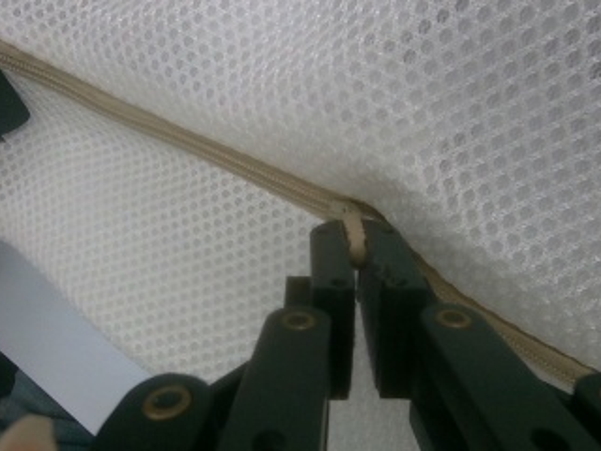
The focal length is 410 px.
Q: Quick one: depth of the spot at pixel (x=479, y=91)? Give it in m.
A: 0.101 m.
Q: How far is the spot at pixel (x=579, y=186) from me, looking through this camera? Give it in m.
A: 0.083 m.
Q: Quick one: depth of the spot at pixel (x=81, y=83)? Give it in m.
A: 0.129 m.
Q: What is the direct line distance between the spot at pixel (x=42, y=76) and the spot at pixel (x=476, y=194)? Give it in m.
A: 0.132 m.
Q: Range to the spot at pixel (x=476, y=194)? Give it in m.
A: 0.087 m.
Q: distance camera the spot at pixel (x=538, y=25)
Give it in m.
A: 0.093 m.
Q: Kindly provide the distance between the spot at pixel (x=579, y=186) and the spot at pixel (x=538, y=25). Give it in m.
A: 0.040 m.
